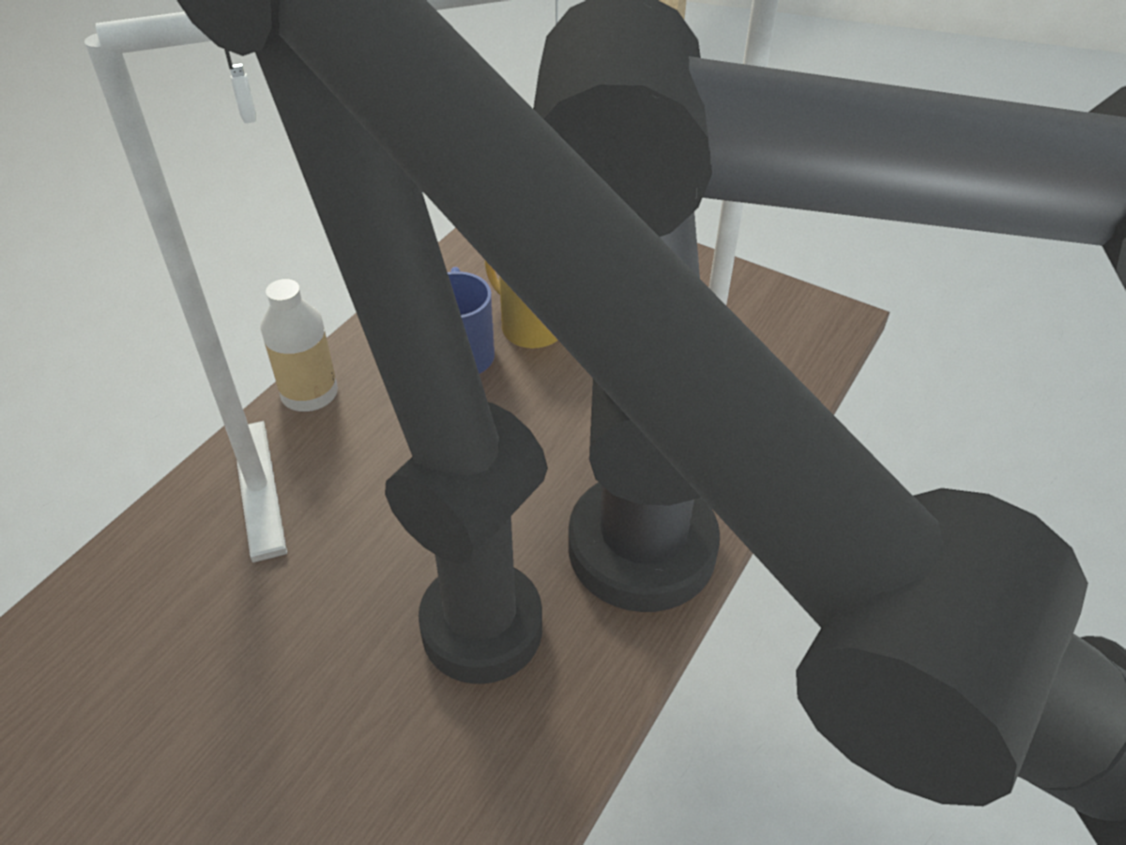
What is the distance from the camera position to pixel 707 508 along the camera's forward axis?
2.785ft

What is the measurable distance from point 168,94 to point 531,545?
2463mm

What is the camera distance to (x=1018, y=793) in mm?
1425

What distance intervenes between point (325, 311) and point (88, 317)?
515 mm

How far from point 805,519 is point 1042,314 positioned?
209.2 centimetres

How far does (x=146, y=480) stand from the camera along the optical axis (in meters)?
1.816

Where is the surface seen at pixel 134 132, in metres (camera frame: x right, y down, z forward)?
(-0.275, -0.186, 0.621)

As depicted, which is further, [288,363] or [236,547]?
[288,363]

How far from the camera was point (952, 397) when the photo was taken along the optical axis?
1.982 metres

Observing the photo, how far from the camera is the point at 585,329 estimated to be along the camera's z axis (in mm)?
371

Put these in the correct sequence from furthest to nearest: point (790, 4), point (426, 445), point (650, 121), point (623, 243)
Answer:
point (790, 4)
point (426, 445)
point (650, 121)
point (623, 243)

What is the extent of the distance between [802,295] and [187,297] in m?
0.675

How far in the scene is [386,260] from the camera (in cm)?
52.2

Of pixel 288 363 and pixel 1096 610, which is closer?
pixel 288 363

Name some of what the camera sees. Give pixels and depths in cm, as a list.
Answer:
- plug [243, 94]: 63.3 cm

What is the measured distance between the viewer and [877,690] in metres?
0.322

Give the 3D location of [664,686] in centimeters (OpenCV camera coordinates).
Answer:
(8.1, 21.0, 77.1)

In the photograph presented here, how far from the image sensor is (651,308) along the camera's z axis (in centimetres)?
36.0
